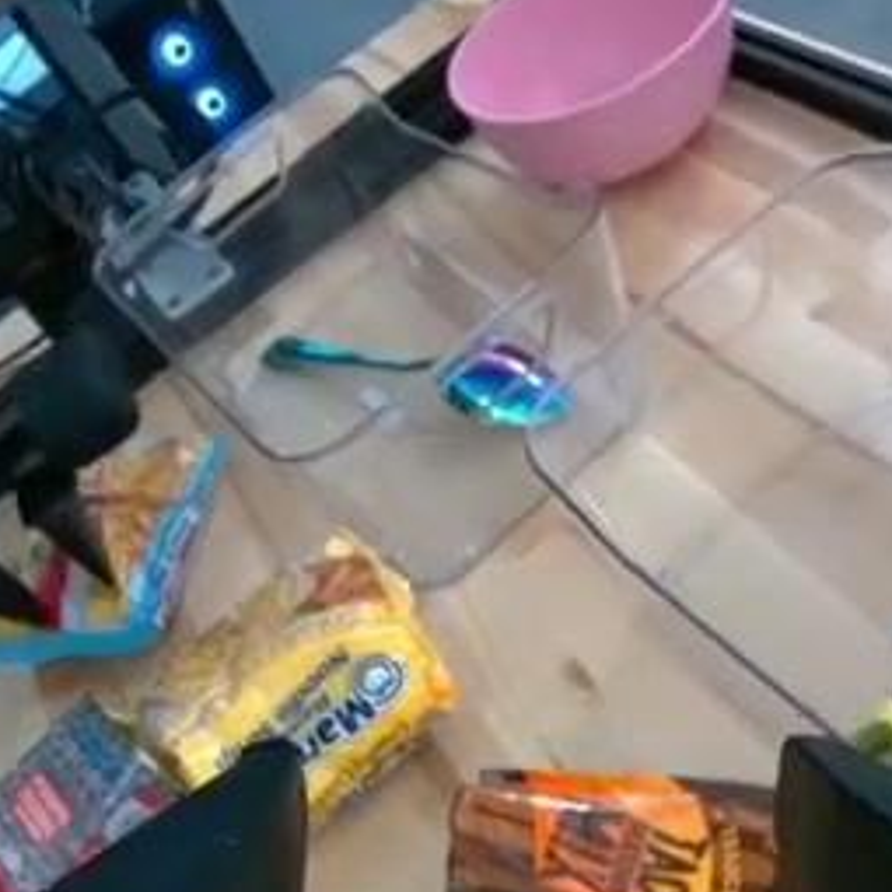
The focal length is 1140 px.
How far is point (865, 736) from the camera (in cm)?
32.9
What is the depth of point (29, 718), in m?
0.57
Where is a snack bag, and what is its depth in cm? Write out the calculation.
Position in the image: (313, 669)
Opposite edges: (193, 786), (412, 605)
Size in the image = √((412 − 193)² + (786 − 605)²) = 284 px
Real size ≈ 11.0 cm
Depth = focal length × real size / size in the image = 1140 × 11.0 / 284 = 44.2 cm
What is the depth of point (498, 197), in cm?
64.9
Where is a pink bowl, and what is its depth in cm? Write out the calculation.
Position in the image: (592, 61)
Opposite edges: (449, 85), (722, 85)
Size in the image = 722 − 449 = 273 px
Real size ≈ 14.3 cm
Depth = focal length × real size / size in the image = 1140 × 14.3 / 273 = 59.7 cm
